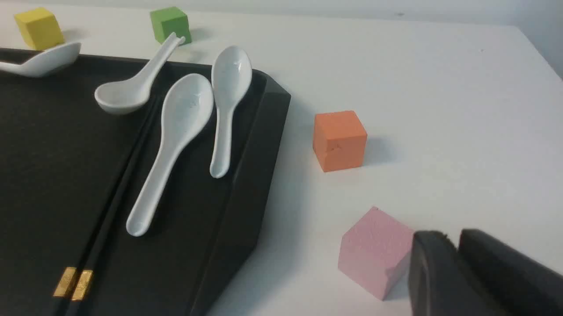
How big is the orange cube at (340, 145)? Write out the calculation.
Physical size ≈ 4.5 cm
Edges: (337, 112), (343, 169)
Apparent size = √((343 - 337)² + (169 - 112)²) = 57 px
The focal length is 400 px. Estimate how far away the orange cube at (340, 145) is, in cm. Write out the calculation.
Distance = focal length · physical size / apparent size = 400 · 4.5 / 57 = 31.6 cm
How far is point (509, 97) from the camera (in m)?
0.40
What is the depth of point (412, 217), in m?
0.28
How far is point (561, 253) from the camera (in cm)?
26.3
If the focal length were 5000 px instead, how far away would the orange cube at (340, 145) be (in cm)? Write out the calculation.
Distance = focal length · physical size / apparent size = 5000 · 4.5 / 57 = 394.7 cm
